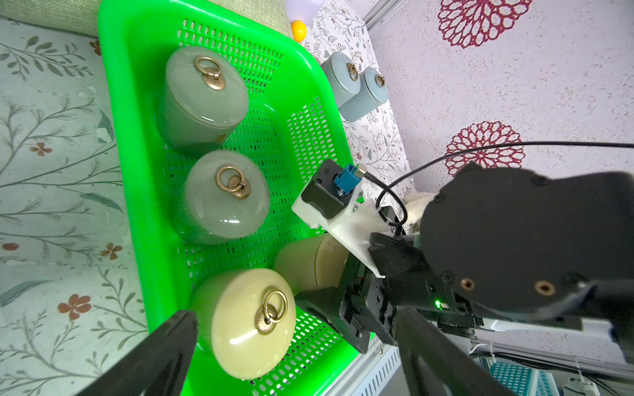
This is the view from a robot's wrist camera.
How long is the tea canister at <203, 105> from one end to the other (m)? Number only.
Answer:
0.106
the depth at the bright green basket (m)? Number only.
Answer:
0.371
